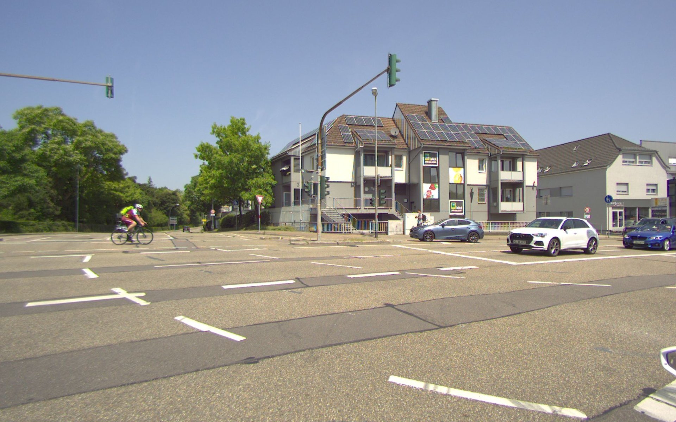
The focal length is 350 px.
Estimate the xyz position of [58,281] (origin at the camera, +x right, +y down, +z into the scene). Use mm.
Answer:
(-5461, 1265, 6707)

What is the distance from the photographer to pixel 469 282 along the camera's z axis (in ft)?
24.8

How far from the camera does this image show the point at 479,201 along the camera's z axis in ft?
121

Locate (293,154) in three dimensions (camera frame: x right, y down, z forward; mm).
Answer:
(-4941, -5971, 36176)

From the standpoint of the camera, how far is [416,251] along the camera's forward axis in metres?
13.7

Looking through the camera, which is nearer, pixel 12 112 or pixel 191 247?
pixel 191 247

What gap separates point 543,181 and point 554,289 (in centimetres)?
4940

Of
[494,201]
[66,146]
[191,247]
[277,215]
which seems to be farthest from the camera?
[66,146]

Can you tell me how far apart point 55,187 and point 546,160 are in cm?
6904

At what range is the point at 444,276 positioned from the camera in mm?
8343

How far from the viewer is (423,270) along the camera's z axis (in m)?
9.24

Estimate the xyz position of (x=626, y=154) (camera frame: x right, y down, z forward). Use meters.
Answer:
(35.21, -7.02, 42.67)

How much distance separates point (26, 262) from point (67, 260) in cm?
83

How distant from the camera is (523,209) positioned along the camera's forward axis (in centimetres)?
3648

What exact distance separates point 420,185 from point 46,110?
51.5 m

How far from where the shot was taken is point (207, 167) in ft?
123

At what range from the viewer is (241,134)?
3250cm

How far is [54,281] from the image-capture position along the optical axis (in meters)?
6.65

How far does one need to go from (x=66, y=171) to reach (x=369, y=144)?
4345cm

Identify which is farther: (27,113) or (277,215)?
(27,113)

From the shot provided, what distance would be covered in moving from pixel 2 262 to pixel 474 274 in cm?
1215

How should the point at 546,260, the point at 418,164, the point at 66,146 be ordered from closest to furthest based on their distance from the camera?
the point at 546,260, the point at 418,164, the point at 66,146

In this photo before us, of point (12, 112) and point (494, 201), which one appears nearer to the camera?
point (494, 201)
